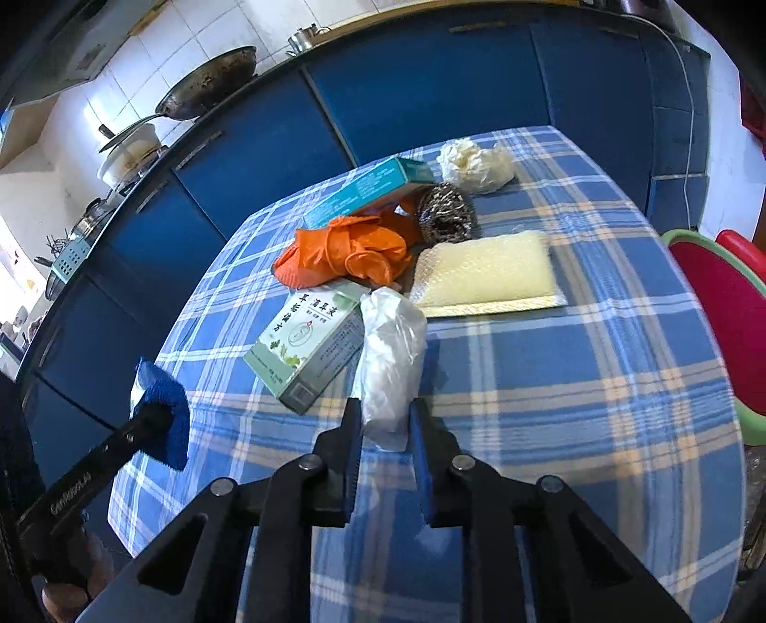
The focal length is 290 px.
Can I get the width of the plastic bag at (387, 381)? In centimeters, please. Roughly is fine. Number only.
3

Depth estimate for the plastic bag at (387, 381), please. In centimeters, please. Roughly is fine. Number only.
12

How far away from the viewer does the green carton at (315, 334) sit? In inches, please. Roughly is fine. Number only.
7

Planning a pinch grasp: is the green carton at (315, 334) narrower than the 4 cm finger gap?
No

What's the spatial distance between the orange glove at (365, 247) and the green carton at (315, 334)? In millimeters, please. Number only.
59

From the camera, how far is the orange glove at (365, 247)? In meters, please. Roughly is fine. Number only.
0.17

